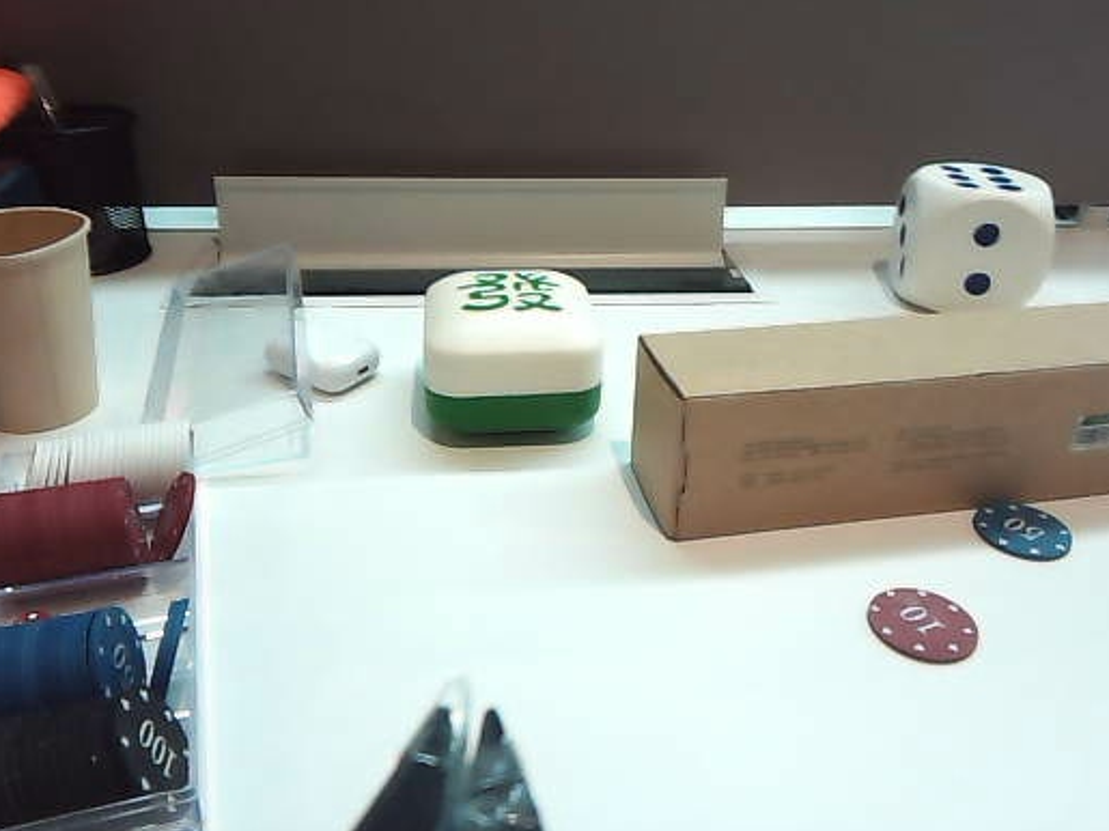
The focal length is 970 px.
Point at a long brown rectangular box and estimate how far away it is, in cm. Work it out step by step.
Location: (905, 414)
Endpoints: (924, 315), (939, 508)
Span in pixels = √((939 - 924)² + (508 - 315)²) = 194 px
Real span ≈ 8.8 cm
Distance = focal length · real span / span in pixels = 970 · 8.8 / 194 = 44.0 cm
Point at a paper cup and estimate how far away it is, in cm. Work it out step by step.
Location: (9, 268)
Endpoints: (0, 210), (12, 432)
Span in pixels = √((12 - 0)² + (432 - 210)²) = 222 px
Real span ≈ 10.9 cm
Distance = focal length · real span / span in pixels = 970 · 10.9 / 222 = 47.6 cm
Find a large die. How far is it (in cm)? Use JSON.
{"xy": [976, 224], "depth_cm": 60.1}
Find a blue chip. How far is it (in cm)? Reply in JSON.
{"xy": [1019, 528], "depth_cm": 41.5}
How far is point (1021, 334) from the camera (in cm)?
44.1
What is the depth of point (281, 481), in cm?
44.1
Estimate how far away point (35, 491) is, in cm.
35.5
